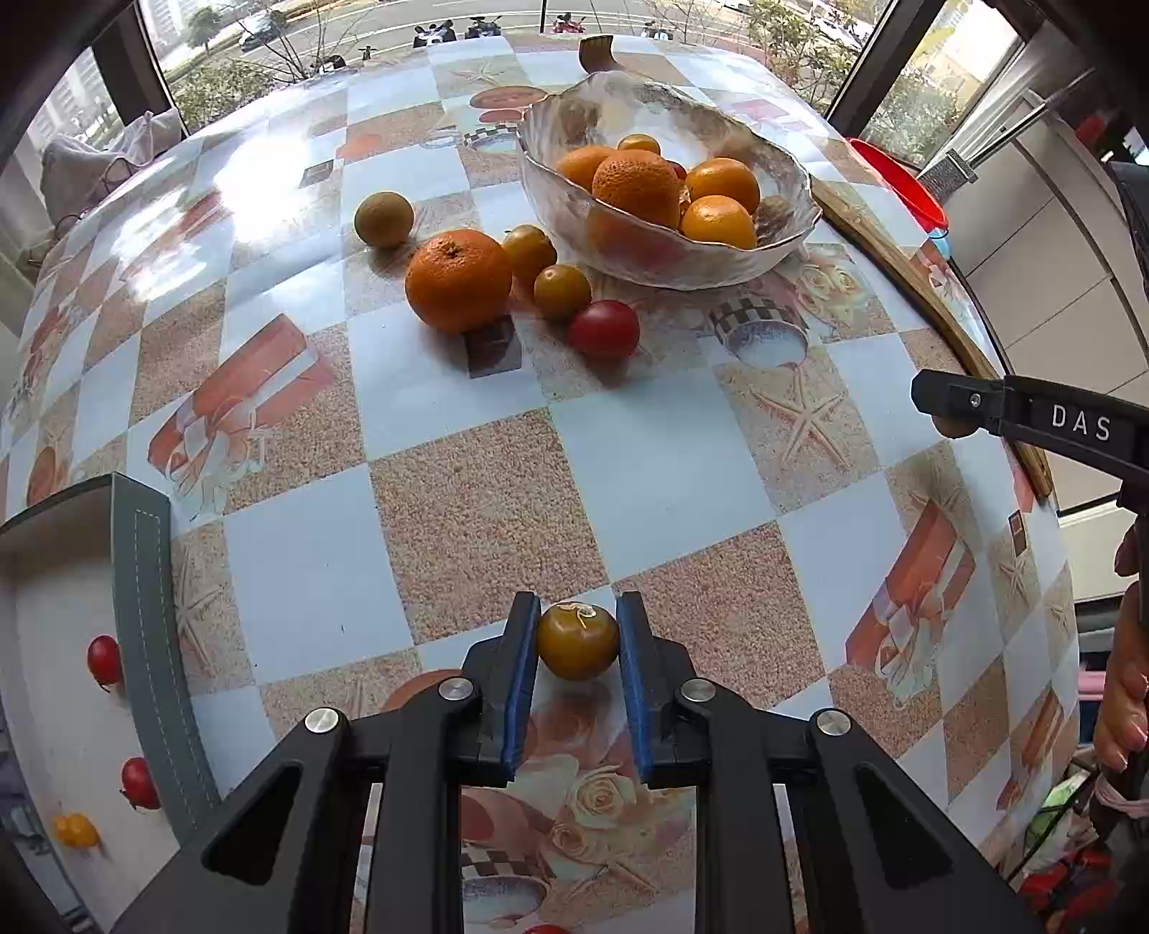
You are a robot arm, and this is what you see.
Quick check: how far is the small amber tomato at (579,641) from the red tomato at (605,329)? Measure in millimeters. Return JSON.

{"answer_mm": 99}

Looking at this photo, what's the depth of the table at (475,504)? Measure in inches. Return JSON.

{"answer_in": 5.5}

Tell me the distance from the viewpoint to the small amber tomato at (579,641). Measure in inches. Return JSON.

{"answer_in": 4.1}

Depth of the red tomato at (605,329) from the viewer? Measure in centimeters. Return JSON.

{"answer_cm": 14.2}

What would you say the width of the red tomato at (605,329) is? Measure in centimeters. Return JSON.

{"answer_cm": 2.4}

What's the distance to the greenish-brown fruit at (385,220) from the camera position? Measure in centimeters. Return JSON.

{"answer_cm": 14.5}

